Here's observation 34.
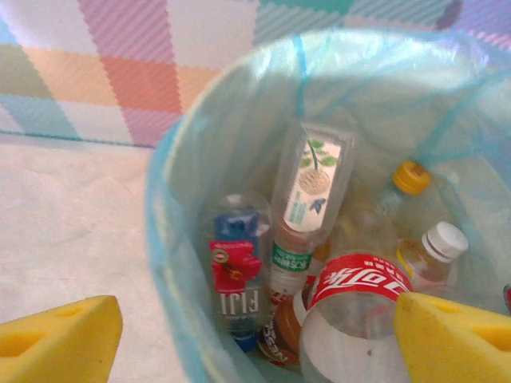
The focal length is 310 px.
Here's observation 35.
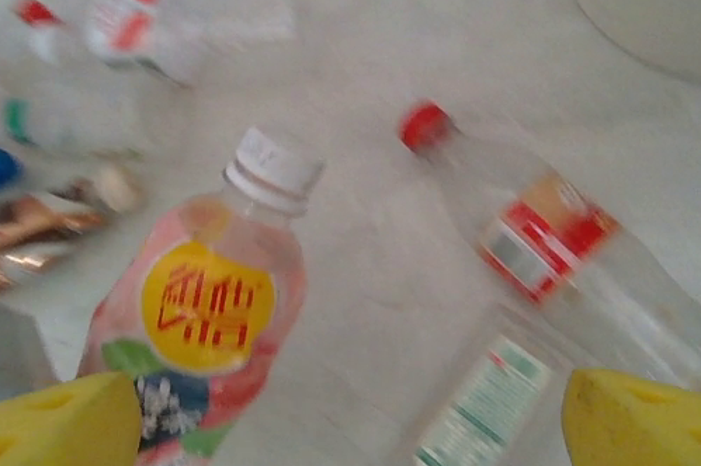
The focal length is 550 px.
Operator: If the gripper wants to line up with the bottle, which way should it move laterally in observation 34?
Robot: right
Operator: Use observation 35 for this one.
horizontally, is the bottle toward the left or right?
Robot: left
